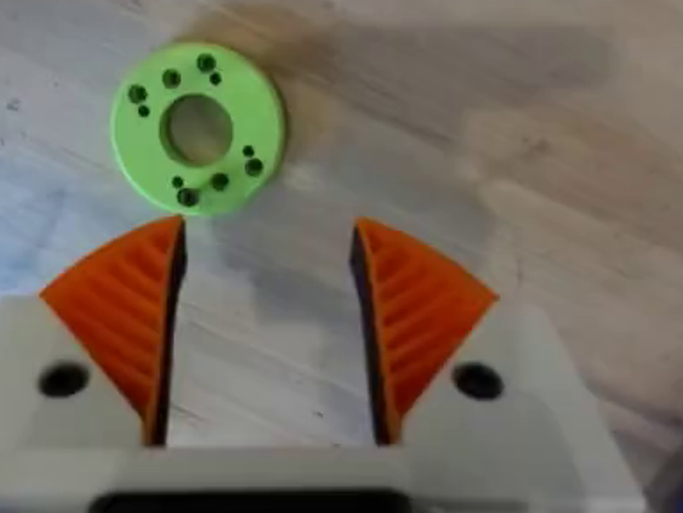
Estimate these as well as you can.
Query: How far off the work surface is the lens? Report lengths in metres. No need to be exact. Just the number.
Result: 0.34
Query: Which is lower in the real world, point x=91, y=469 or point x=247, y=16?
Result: point x=247, y=16
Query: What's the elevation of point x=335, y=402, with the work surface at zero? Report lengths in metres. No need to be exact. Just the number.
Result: 0.00
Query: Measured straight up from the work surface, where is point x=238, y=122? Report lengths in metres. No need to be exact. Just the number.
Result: 0.02
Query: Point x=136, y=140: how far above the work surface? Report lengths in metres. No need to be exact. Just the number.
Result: 0.02
